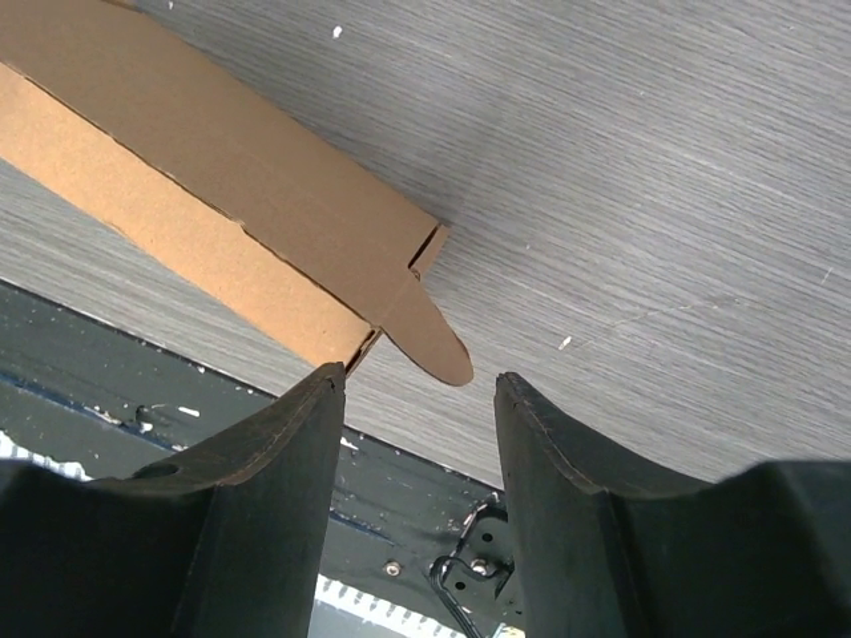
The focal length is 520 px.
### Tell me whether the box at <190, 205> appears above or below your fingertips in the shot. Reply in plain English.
The box at <190, 205> appears above the fingertips in the shot.

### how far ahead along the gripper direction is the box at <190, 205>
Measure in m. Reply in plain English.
The along-axis distance from the fingertips to the box at <190, 205> works out to 0.053 meters.

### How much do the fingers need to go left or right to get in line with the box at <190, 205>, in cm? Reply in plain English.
Compared with the fingertips, the box at <190, 205> sits off to the side by 7.4 centimeters left.

